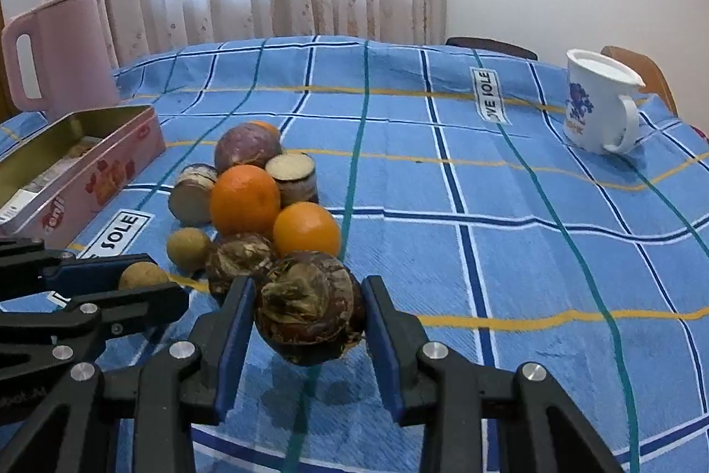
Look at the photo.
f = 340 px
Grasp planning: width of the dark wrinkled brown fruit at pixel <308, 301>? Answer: 3.6 centimetres wide.
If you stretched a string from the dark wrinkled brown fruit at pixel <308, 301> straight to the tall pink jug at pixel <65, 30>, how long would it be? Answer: Around 54.4 centimetres, point to point.
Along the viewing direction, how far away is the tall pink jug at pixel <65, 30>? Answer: The tall pink jug at pixel <65, 30> sits about 38.2 centimetres away.
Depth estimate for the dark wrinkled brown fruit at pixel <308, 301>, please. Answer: 10.3 centimetres, roughly.
